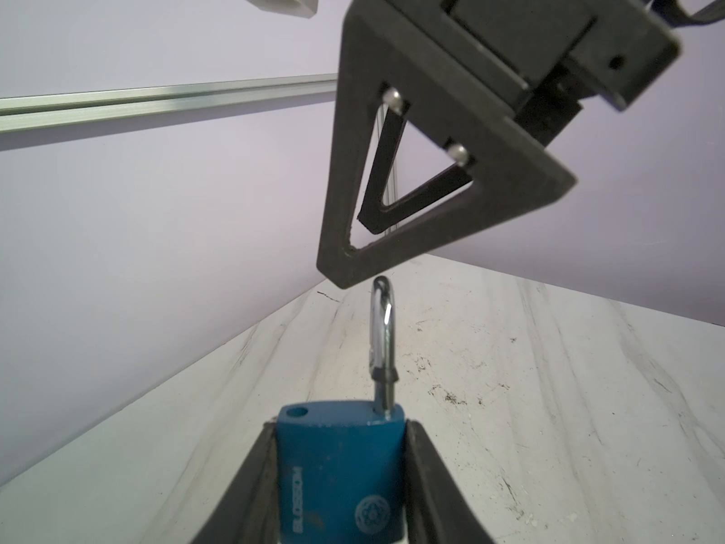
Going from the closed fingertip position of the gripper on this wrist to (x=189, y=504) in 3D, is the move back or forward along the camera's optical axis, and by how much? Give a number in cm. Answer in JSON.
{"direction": "forward", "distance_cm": 23.8}

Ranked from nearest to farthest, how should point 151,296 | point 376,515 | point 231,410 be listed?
point 376,515 < point 231,410 < point 151,296

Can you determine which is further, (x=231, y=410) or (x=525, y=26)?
(x=231, y=410)

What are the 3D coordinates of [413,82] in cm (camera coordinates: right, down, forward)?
(1.2, -4.3, 7.4)

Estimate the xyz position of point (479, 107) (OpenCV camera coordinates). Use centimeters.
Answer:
(2.7, -3.6, 7.2)

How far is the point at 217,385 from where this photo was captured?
1.557ft

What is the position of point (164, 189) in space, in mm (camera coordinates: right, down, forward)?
(-306, -119, 451)

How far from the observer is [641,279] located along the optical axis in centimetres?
58.6

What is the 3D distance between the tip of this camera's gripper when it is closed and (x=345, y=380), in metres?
0.384

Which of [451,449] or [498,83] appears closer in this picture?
[498,83]

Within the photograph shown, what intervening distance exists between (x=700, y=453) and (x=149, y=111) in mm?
740

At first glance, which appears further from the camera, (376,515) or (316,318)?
(316,318)

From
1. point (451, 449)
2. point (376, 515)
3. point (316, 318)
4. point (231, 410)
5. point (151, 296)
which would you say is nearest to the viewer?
point (376, 515)

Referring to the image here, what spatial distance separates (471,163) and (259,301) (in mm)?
608

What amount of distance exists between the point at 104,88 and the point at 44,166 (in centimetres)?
11.6

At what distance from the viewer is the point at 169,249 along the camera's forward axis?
0.477 metres

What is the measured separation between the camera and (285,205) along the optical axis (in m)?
0.626

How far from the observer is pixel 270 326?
23.40 inches

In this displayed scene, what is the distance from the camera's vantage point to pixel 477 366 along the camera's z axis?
46.6 centimetres

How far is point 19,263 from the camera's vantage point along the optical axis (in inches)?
13.91

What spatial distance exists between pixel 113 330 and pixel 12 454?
18.6 centimetres

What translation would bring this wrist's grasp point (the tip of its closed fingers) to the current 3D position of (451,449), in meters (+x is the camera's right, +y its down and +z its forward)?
(0.108, 0.141, 0.269)

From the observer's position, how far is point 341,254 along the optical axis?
11.3 centimetres

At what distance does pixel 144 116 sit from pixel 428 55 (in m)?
0.495

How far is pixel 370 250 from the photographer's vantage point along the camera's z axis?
10.8cm

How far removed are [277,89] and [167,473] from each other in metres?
0.562

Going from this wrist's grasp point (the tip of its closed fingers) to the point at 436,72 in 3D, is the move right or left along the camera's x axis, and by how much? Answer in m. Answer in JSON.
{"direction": "right", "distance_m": 0.024}
